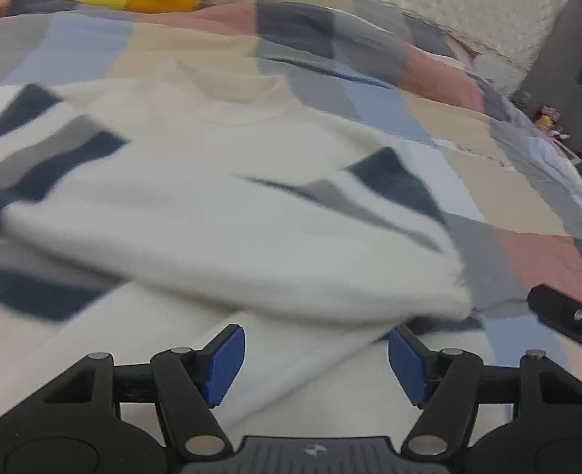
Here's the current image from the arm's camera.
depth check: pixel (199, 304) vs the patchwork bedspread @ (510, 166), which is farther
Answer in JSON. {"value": "patchwork bedspread @ (510, 166)"}
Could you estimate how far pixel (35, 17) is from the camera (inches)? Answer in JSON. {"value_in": 20.2}
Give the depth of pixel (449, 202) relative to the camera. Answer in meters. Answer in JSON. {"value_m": 0.516}
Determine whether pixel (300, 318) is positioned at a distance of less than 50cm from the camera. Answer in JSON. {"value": true}
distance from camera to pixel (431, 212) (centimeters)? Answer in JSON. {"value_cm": 38.1}
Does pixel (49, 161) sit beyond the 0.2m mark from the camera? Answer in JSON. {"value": true}
